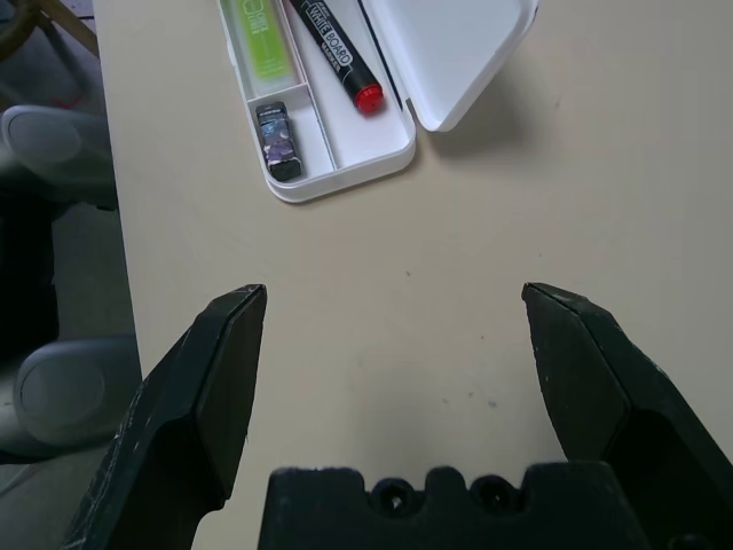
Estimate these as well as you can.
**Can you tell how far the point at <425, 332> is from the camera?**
It's 8.9 inches away.

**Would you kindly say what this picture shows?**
It shows a dark two-fingered gripper over a beige table, with an open white pencil case holding a marker and other small items near the top.

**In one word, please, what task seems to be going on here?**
Packing

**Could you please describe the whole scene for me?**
An open white case sits on a pale beige tabletop, holding a black marker with a red end, a bright green item and a small dark patterned object. Two dark gripper fingers reach in from the bottom of the view over a bare patch of the table. Beyond the table's left edge, rounded grey machine parts and a darker floor area can be seen.

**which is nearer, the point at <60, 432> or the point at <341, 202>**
I'd say the point at <341, 202>.

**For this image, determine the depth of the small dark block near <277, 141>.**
Maybe 9.7 inches.

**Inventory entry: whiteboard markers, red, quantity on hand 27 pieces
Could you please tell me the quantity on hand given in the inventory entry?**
The inventory entry lists 27 pieces on hand.

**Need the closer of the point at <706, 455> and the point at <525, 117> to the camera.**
The point at <706, 455> is the nearer one.

